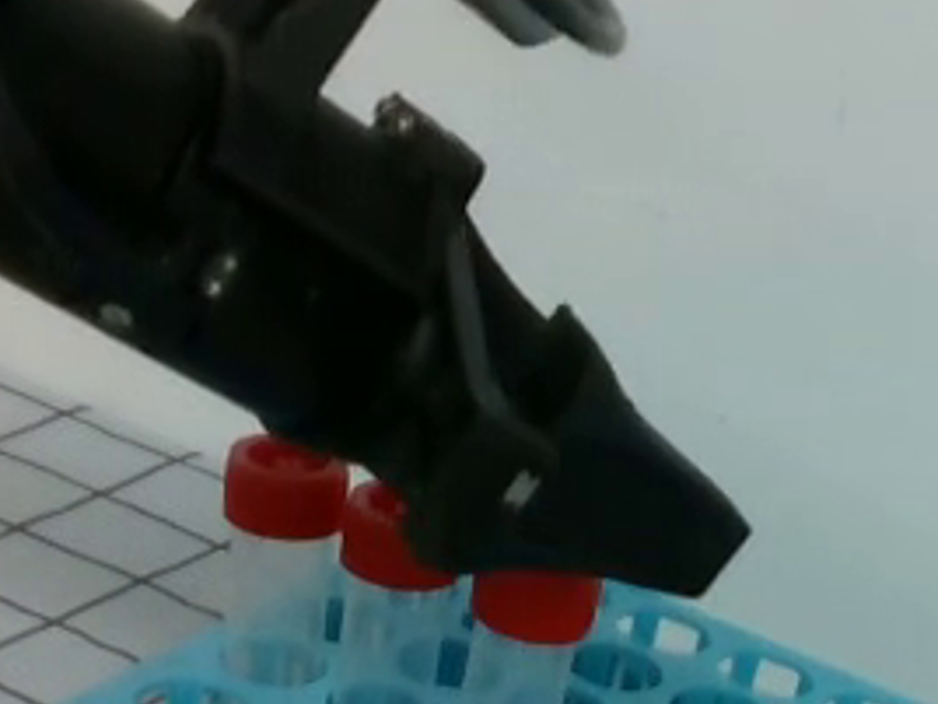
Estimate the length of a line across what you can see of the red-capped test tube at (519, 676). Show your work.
Physical span: about 2.2 cm
Opposite edges: (467, 667), (563, 684)
Span in the image = sqrt((563 - 467)^2 + (684 - 667)^2) = 97 px
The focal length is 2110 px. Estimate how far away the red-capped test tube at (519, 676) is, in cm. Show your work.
Depth = focal length * physical span / span in the image = 2110 * 2.2 / 97 = 47.9 cm
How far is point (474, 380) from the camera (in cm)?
40.3
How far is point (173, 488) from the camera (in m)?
0.705
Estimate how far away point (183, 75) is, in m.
0.362
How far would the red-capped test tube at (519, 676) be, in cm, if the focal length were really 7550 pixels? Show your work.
Depth = focal length * physical span / span in the image = 7550 * 2.2 / 97 = 171.2 cm
